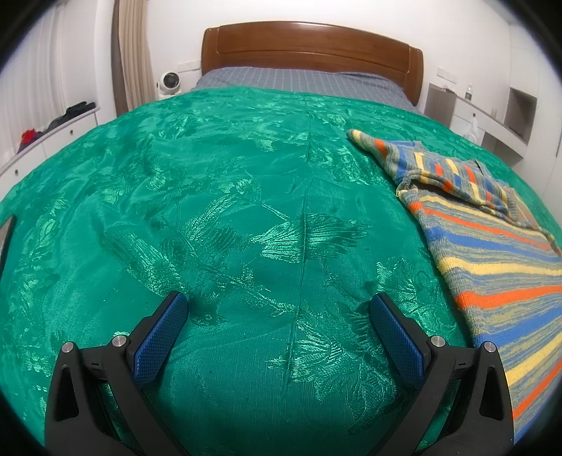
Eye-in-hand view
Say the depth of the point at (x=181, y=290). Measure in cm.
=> Roughly 9.5cm.
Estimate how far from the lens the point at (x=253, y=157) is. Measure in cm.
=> Roughly 18.1cm.
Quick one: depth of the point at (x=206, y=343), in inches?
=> Roughly 3.1in.
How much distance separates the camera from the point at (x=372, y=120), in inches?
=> Roughly 14.8in.
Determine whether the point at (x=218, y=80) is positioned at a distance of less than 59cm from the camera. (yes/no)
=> No.
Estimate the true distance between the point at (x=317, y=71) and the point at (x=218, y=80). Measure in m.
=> Roughly 0.715m.
